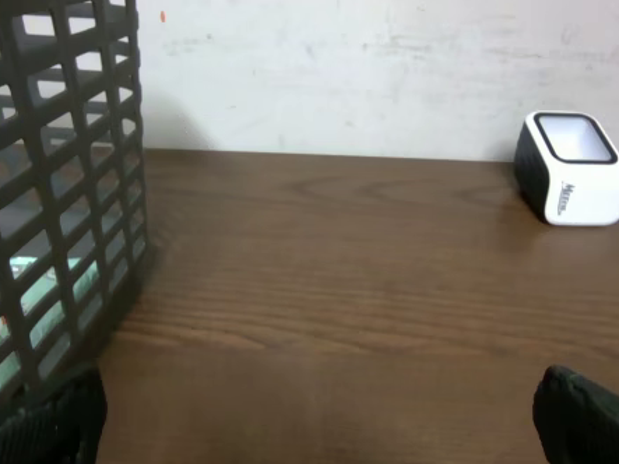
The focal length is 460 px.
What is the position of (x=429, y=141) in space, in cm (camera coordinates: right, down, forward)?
(15.9, -11.9, 59.6)

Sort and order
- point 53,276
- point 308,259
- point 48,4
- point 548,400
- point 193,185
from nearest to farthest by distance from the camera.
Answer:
1. point 548,400
2. point 48,4
3. point 53,276
4. point 308,259
5. point 193,185

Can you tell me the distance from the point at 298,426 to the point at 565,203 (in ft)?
1.165

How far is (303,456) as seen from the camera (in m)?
0.255

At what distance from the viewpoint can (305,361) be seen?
31.4 cm

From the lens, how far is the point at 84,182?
0.849 ft

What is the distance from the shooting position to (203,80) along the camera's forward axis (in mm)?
564

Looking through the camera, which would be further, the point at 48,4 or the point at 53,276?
the point at 53,276

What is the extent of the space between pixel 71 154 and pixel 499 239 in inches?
15.04

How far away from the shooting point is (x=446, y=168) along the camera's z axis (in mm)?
586

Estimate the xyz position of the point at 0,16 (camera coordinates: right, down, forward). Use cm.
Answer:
(-11.6, -8.1, 17.1)

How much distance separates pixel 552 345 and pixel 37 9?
37.1 cm

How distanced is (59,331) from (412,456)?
21.2cm

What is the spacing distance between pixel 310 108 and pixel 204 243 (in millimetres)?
245

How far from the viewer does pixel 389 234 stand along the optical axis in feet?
1.482

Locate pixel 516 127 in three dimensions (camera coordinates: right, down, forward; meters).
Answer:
(0.269, -0.135, 0.582)

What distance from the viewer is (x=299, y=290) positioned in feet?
1.240

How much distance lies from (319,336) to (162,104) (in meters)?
0.395

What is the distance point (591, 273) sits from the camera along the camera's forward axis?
1.336ft

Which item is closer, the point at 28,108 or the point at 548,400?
the point at 548,400

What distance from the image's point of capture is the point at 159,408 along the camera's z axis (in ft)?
0.916

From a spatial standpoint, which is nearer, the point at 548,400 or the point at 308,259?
the point at 548,400

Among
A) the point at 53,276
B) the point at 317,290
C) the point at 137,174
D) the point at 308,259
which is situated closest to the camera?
the point at 53,276
